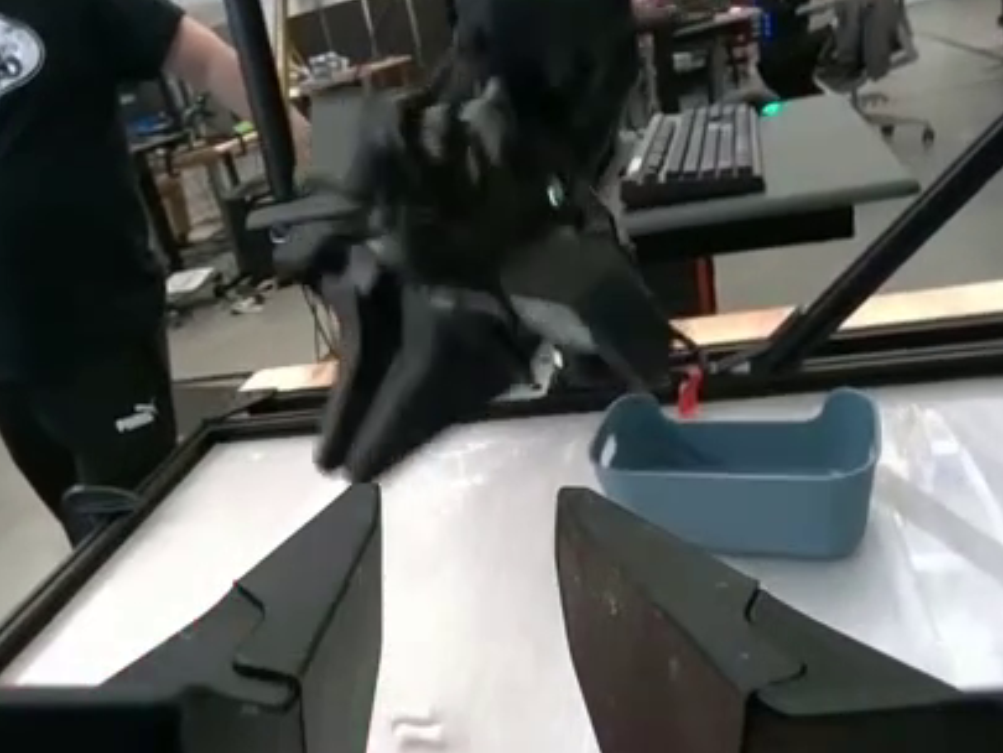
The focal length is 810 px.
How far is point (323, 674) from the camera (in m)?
0.063
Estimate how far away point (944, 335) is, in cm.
59.9
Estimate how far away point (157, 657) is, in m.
0.063
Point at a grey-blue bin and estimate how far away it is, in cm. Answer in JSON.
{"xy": [751, 486], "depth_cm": 42.2}
